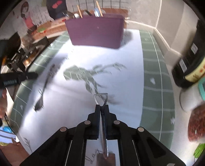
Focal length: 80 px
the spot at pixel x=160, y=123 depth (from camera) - 4.4 inches
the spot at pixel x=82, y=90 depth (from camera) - 6.6 inches
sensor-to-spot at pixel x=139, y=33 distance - 10.3 inches
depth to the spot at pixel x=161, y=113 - 4.7 inches
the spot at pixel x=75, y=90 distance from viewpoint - 6.6 inches
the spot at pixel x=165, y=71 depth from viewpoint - 6.2 inches
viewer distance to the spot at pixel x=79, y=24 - 6.7 inches
